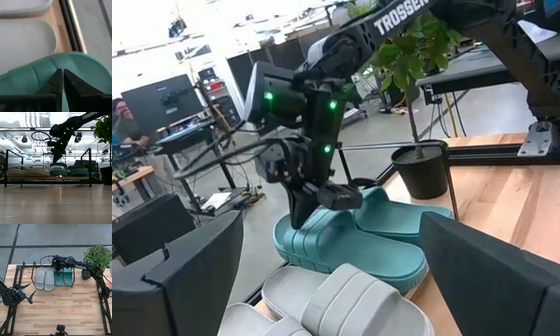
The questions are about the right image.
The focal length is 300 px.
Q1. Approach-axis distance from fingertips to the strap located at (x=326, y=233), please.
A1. The remaining forward travel before the fingers are even with the strap located at (x=326, y=233) is 31.0 cm.

